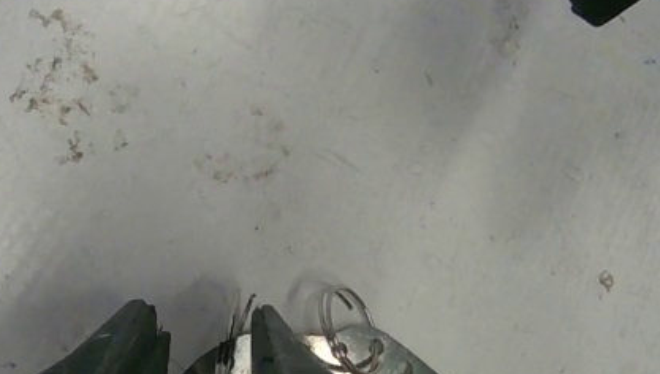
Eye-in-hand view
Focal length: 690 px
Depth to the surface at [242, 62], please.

The surface at [242, 62] lies at roughly 17.8 centimeters from the camera.

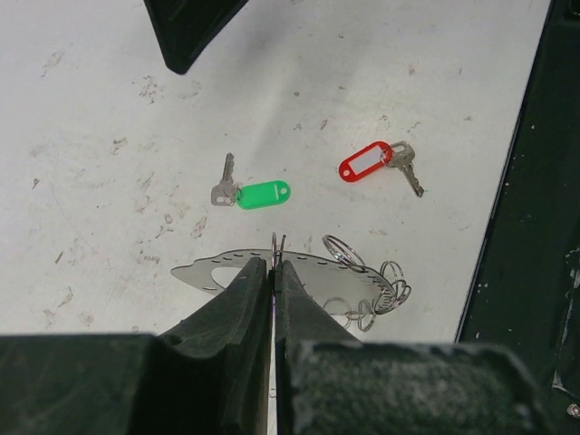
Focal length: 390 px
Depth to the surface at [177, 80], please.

The surface at [177, 80] lies at roughly 41.1 centimeters from the camera.

